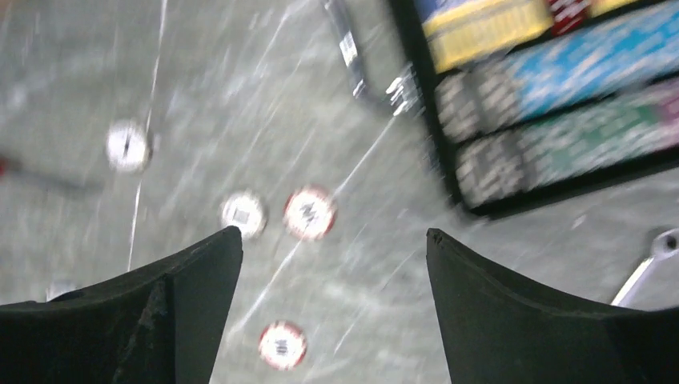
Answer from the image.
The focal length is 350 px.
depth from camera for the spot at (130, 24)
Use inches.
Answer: Close to 10.3 inches.
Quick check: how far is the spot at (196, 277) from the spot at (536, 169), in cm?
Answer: Close to 19.4 centimeters.
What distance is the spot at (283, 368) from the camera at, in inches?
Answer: Around 11.7 inches.
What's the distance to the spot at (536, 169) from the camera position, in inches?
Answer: I'd say 8.2 inches.
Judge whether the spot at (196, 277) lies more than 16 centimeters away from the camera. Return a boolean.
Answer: false
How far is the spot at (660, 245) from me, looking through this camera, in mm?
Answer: I'd say 248 millimeters.
